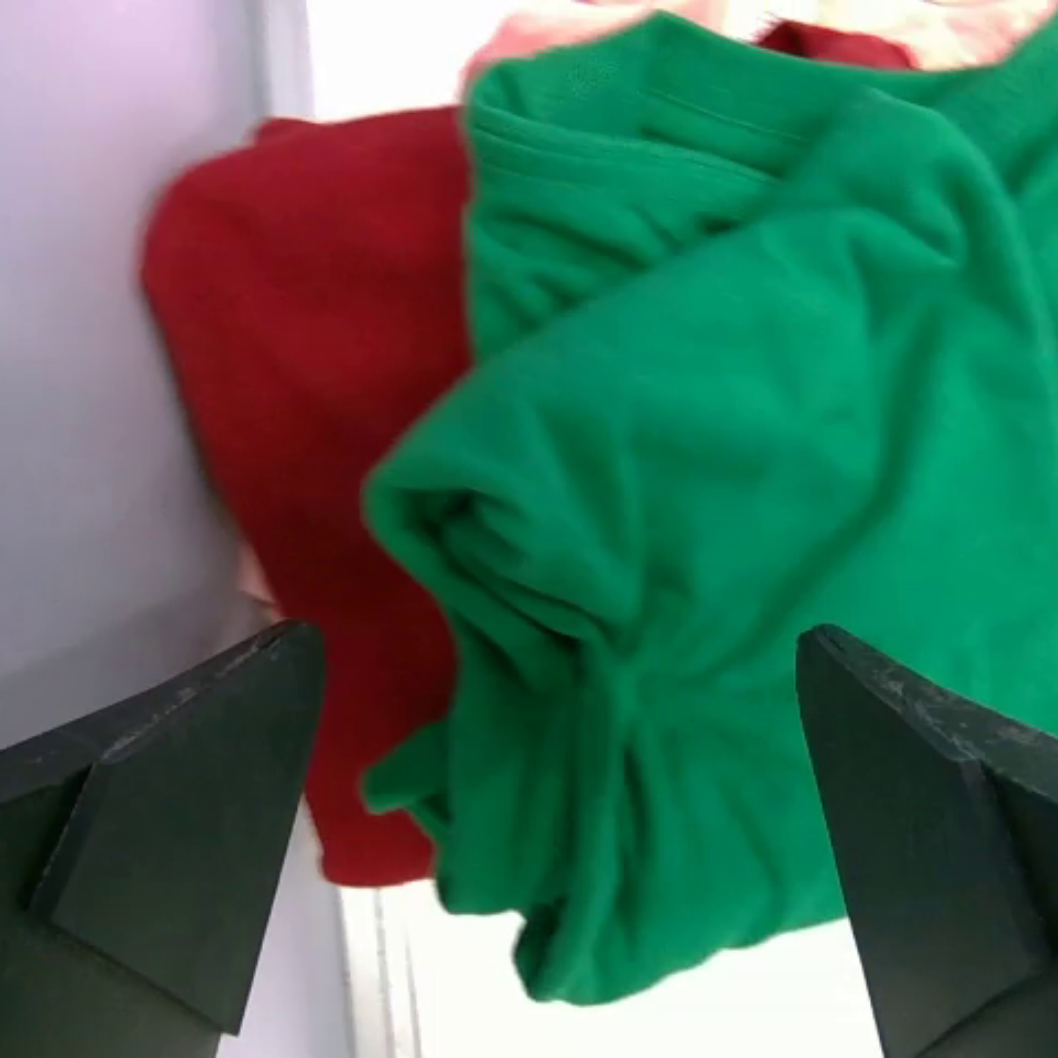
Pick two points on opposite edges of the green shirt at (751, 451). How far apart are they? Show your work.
True size ≈ 20.7 cm
Opposite edges: (751, 49), (751, 942)
Size in the image = 942 - 49 = 893 px
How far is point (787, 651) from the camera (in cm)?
20.1
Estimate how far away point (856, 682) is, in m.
0.117
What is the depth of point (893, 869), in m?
0.104
